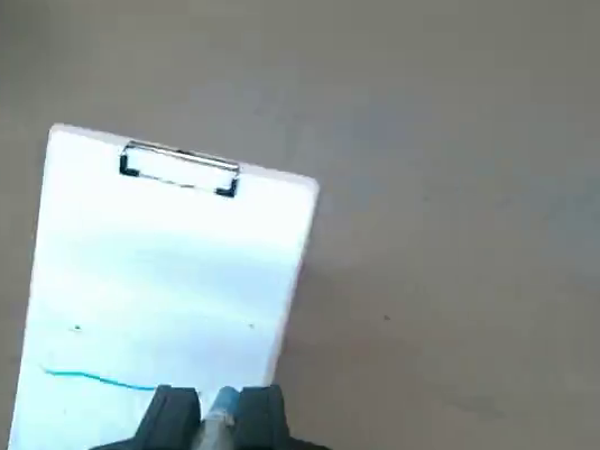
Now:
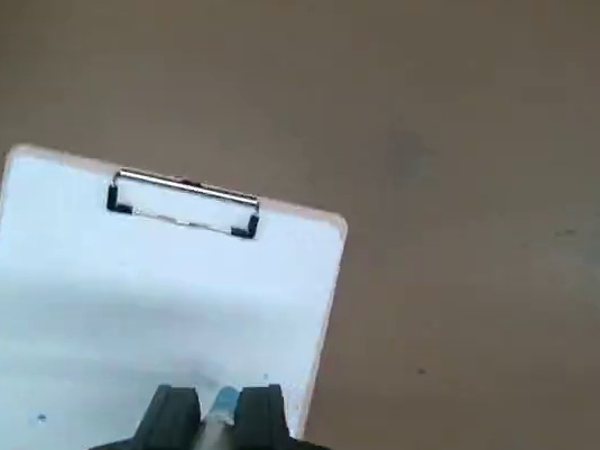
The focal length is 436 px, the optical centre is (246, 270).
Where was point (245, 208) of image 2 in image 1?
[228, 172]
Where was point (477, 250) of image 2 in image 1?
[447, 211]
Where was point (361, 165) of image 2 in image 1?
[334, 133]
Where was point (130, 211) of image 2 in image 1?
[137, 175]
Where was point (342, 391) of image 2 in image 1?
[312, 328]
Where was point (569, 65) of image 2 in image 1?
[561, 26]
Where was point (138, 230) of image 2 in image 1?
[145, 191]
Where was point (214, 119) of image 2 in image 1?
[204, 97]
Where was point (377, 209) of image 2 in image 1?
[348, 173]
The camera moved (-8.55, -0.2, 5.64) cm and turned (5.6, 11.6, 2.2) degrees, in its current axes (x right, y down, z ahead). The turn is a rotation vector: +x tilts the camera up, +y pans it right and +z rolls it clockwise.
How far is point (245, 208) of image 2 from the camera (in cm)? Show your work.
Match in image 1: (228, 172)
Lens distortion: small
Without the rotation = (228, 172) rotated by (-5.6, -11.6, -2.2) degrees = (136, 216)
Parallax in x = 136 - 245 = -109 px
Pixels from centre = 136 - 246 = -110 px
Depth = (focal length · move right - pixels from centre · move ahead) / parallax = (436 · (-8.55) - (-110) · 5.64) / (-109) = (-3727.8 - (-620.4)) / (-109) = -3107.4 / (-109) = 28.5 cm
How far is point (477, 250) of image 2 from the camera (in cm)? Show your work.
Match in image 1: (447, 211)
Lens distortion: small
Without the rotation = (447, 211) rotated by (-5.6, -11.6, -2.2) degrees = (345, 251)
Parallax in x = 345 - 477 = -132 px
Pixels from centre = 345 - 246 = 99 px
Depth = (focal length · move right - pixels from centre · move ahead) / parallax = (436 · (-8.55) - 99 · 5.64) / (-132) = (-3727.8 - 558.36) / (-132) = -4286.16 / (-132) = 32.5 cm
